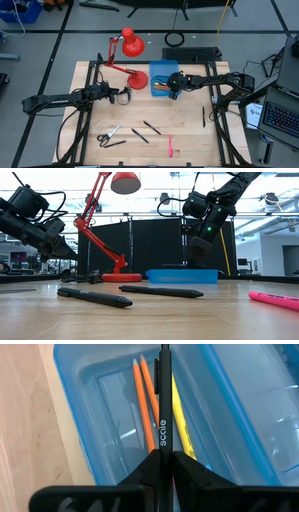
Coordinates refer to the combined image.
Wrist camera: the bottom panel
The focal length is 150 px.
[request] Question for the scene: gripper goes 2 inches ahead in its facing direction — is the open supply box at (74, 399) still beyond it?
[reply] yes
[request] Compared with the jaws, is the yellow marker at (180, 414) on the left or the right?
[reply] right
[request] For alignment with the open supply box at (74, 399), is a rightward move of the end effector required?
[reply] no
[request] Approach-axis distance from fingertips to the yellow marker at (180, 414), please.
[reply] about 61 millimetres
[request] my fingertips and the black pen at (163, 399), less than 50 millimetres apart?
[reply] yes
